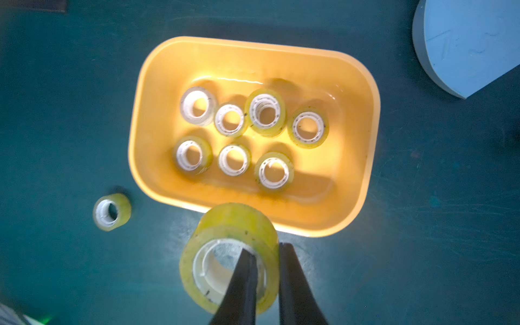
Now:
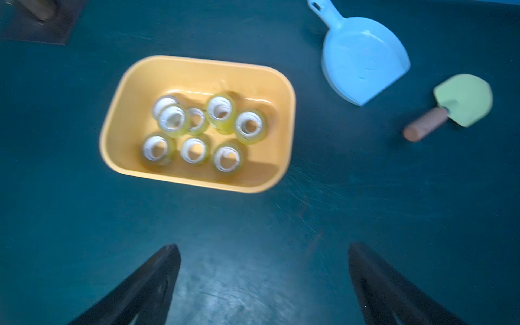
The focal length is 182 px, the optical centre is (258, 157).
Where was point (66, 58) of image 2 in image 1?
[71, 30]
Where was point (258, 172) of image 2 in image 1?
[312, 186]
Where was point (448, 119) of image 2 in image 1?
out of view
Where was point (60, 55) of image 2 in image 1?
[63, 25]
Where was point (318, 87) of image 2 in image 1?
[402, 67]
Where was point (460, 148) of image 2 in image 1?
out of view
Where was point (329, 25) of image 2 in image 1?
out of view
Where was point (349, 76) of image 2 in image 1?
[457, 50]
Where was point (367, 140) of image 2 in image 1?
[466, 150]
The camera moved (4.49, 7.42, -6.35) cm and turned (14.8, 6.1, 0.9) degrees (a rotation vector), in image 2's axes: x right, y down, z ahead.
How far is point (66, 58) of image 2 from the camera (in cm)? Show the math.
In image 1: (71, 30)
Lens distortion: small, but non-square pixels can throw off triangulation
Depth by eye ~ 36.4 cm
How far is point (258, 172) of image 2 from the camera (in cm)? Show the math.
In image 1: (312, 186)
Lens distortion: small
With the camera's turn undone = (312, 186) rotated by (-14.8, -6.1, -0.9) degrees = (296, 235)
Shift in y = 235 - 172 = 63 px
Pixels from centre = 235 - 157 = 78 px
Depth = (focal length * move down - pixels from centre * move ahead) / shift = (182 * 7.42 - 78 * (-6.35)) / 63 = (1350.44 - (-495.3)) / 63 = 1845.74 / 63 = 29.3 cm
